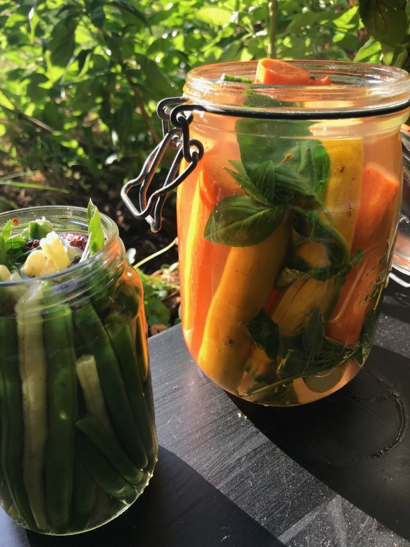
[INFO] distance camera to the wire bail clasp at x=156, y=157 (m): 0.343
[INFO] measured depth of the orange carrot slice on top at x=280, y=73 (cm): 35.1
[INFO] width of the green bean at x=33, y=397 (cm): 0.9
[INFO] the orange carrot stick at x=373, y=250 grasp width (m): 0.018
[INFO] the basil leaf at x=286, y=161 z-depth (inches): 12.7
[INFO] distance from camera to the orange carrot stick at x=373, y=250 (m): 0.345
